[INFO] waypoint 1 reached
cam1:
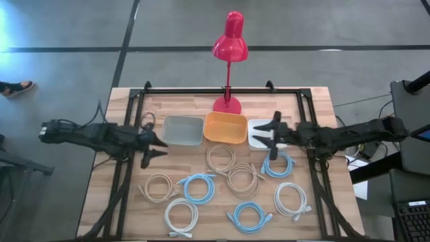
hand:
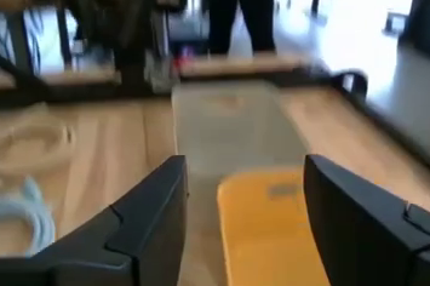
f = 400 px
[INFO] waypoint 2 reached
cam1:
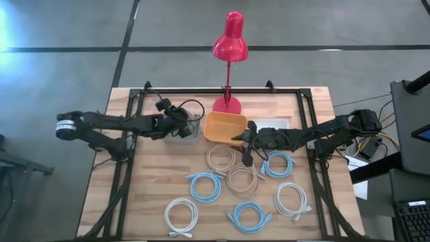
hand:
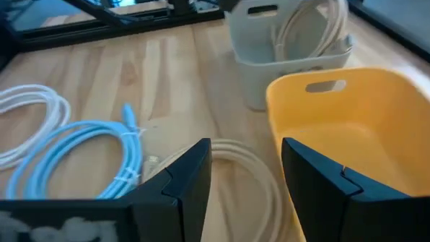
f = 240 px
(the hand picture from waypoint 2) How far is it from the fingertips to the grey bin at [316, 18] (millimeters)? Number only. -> 295
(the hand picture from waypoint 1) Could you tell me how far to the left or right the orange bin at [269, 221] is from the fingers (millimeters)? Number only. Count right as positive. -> +40
